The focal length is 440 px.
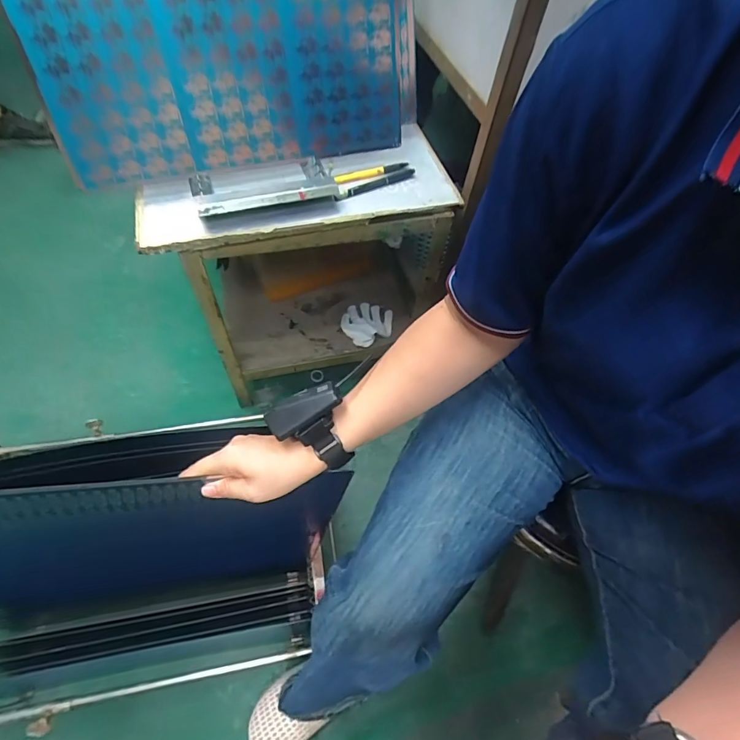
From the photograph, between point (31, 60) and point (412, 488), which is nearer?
point (412, 488)

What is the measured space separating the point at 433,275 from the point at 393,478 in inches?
15.70

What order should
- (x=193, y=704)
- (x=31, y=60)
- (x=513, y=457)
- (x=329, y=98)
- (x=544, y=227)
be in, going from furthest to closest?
(x=193, y=704), (x=329, y=98), (x=31, y=60), (x=513, y=457), (x=544, y=227)

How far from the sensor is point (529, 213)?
0.269 meters

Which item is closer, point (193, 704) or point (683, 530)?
point (683, 530)

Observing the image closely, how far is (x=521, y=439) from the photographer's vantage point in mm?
473

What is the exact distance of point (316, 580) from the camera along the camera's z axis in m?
0.640

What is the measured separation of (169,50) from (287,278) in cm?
45.5

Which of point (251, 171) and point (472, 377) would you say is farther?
point (251, 171)

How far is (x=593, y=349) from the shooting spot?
0.292 metres

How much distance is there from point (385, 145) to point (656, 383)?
577mm

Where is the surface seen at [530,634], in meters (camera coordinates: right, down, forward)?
(0.297, 0.489, 0.812)

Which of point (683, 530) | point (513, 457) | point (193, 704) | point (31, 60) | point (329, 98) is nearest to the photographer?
point (683, 530)

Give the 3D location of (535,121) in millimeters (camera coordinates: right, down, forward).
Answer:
(91, -136, 239)

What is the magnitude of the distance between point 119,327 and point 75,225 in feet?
1.216

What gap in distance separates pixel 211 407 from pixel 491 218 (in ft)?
2.874

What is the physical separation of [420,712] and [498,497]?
1.737ft

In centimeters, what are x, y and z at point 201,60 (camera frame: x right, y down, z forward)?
(-22.4, -41.2, 58.3)

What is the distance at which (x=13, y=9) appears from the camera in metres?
0.489

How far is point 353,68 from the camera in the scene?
2.026 ft

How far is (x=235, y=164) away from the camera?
24.61 inches

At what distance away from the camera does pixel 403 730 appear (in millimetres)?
728

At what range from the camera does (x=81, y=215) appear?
1.252 metres
